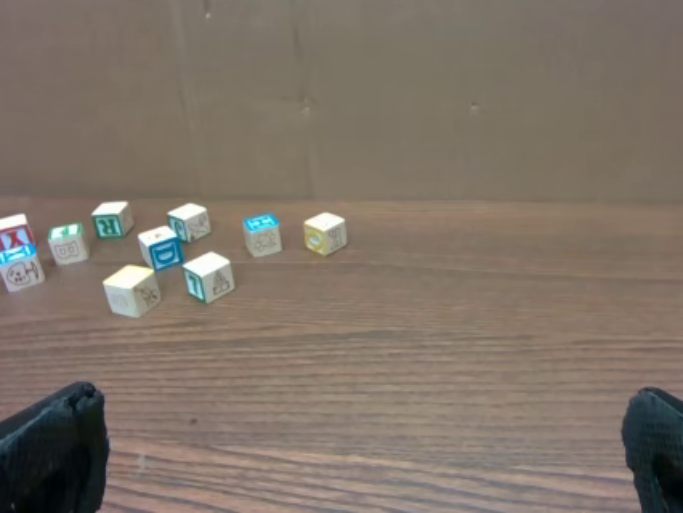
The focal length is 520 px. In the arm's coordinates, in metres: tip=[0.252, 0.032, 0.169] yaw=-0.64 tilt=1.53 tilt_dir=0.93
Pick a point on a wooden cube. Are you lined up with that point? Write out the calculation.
Wooden cube: at (130, 287)
Where the gripper would land if lowered vertically: below the picture
Error right in the picture ≈ -0.212 m
Error up in the picture ≈ 0.288 m
Picture right, in the arm's axes = (cos(yaw), sin(yaw)) = (cos(-0.64), sin(-0.64)) = (0.802, -0.597)
Picture up, in the arm's axes = (-sin(yaw), cos(yaw)) = (0.597, 0.802)
Move = error right × picture right + error up × picture up = -0.212 × (0.802, -0.597) + 0.288 × (0.597, 0.802) = (0.002, 0.358) m
Goal = tip + move = (0.252, 0.032) + (0.002, 0.358) = (0.254, 0.390) m
Length of the move = √(0.002² + 0.358²) = 0.358 m
Lined up (within 0.02 m)? 0.358 ≥ 0.02, so no
